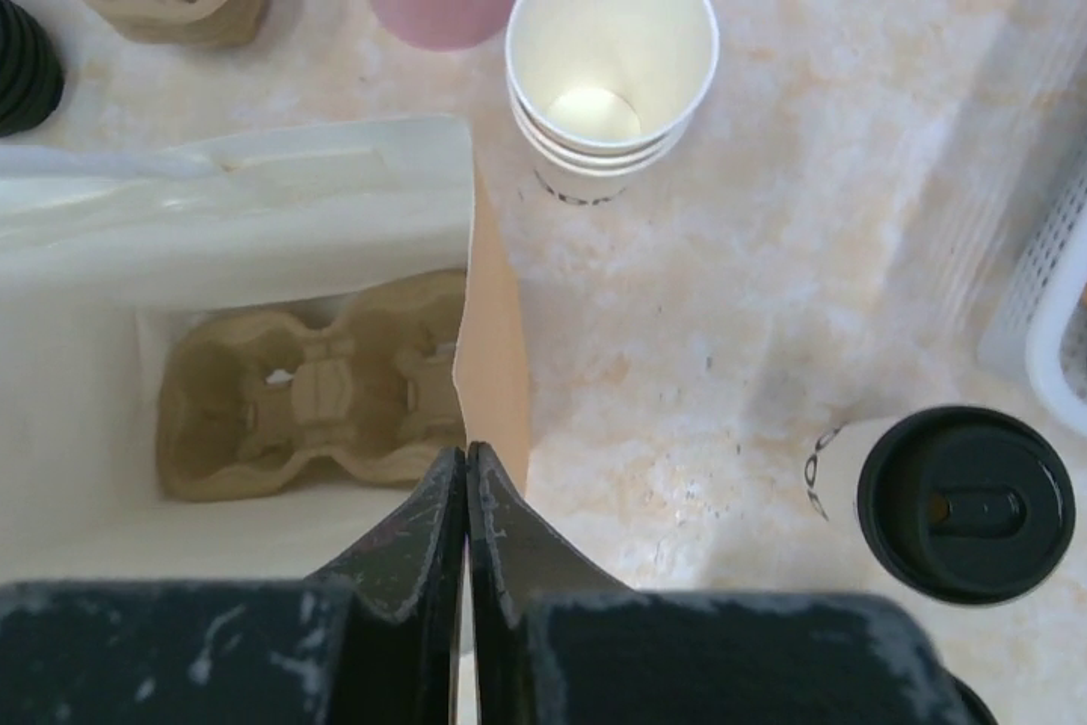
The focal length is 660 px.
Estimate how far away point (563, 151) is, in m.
0.288
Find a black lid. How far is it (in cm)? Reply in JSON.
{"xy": [966, 506], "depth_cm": 27.8}
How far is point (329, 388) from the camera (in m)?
0.350
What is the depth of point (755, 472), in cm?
40.1
